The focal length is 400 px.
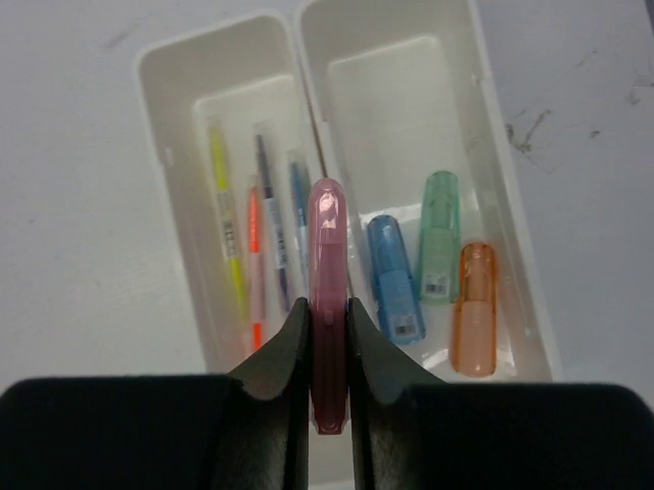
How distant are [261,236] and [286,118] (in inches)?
3.30

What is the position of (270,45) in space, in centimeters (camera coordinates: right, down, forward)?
(-4.0, -12.8, 24.8)

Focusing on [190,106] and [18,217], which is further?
[18,217]

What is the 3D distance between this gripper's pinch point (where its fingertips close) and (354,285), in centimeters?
7.2

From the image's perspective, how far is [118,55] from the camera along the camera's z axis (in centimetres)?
29.8

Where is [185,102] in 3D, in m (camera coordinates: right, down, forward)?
(-0.104, -0.104, 0.278)

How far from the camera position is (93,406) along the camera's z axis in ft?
0.109

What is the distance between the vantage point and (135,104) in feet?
0.974

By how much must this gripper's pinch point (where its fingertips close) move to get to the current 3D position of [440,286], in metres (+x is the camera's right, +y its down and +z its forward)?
(0.069, 0.004, 0.107)

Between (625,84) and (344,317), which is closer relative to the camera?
(344,317)

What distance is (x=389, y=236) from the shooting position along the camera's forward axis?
0.860 feet

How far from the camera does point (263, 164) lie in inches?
10.99

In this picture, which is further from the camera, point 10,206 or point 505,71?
point 10,206

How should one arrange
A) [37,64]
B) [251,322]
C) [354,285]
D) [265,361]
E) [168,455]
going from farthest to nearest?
[37,64] → [251,322] → [354,285] → [265,361] → [168,455]

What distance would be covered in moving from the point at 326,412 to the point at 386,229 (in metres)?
0.158

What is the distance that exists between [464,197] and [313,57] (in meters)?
0.129

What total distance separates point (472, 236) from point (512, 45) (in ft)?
0.432

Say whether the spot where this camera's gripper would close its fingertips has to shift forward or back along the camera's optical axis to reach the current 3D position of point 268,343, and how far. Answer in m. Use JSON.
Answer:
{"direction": "back", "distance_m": 0.046}

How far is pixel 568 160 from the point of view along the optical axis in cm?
26.3

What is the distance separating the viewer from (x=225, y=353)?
257mm

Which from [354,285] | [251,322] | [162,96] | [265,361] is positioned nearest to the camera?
[265,361]

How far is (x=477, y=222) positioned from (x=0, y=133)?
0.365 metres

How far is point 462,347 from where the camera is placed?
0.259 meters

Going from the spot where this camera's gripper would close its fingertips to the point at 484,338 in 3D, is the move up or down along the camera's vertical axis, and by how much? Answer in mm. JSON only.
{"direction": "down", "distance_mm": 38}

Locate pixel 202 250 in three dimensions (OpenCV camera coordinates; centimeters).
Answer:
(-8.5, 0.0, 25.8)

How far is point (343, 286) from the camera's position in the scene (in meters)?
0.126

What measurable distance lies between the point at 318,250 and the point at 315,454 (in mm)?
214
